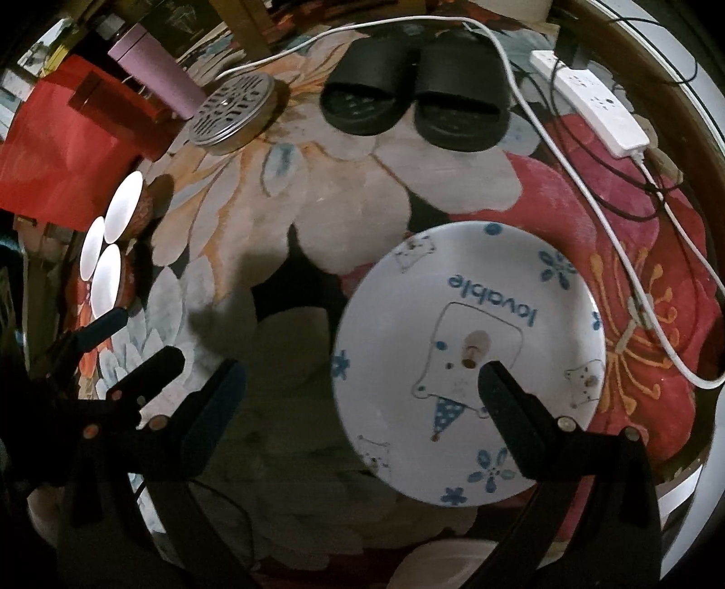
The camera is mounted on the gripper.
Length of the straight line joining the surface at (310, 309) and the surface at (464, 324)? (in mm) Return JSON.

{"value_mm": 129}

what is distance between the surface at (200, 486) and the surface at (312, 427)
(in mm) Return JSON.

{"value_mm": 191}

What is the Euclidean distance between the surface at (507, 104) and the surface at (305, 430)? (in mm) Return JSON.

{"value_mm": 369}

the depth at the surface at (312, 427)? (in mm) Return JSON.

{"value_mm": 219}

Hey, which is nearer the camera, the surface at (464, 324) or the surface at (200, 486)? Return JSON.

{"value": "surface at (464, 324)"}

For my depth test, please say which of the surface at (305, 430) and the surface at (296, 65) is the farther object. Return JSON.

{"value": "surface at (296, 65)"}

